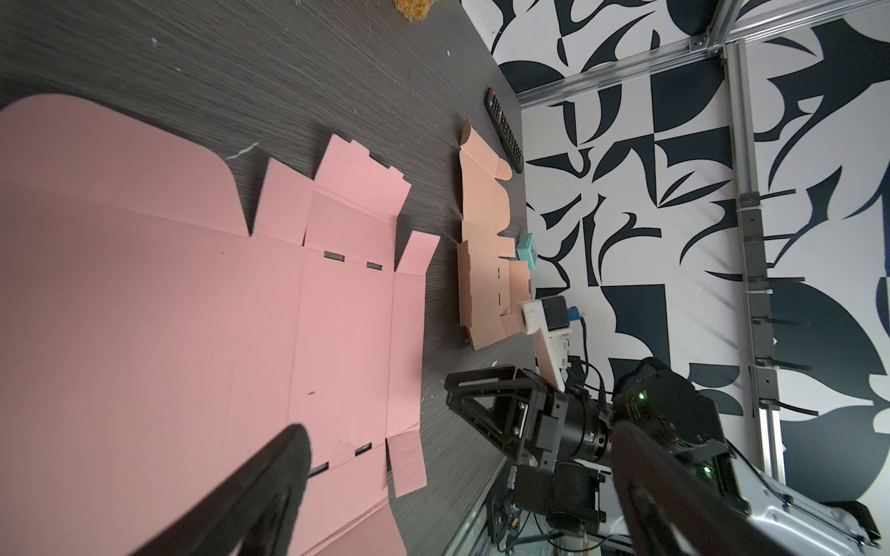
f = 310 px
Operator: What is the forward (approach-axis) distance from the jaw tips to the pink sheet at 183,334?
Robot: approx. 6.8 cm
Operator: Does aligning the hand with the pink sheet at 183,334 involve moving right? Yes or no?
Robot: no
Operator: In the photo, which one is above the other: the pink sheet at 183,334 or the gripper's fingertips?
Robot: the pink sheet at 183,334
